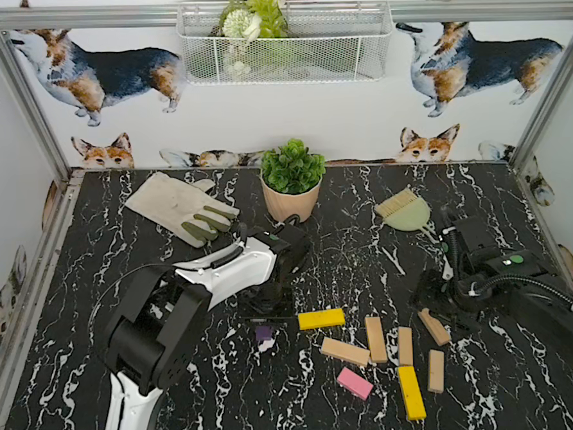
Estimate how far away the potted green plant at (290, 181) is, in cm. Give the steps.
Edge pixels: (261, 181), (320, 181)
Real size ≈ 12.9 cm
Apparent size = 320 − 261 = 59 px
Focal length ≈ 480 px
Distance = focal length × real size / apparent size = 480 × 12.9 / 59 = 104.9 cm
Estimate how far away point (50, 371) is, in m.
0.90
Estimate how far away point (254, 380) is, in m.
0.89
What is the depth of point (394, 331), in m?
0.95
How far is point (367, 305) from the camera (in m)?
0.98
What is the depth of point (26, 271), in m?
1.10
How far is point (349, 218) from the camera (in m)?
1.14
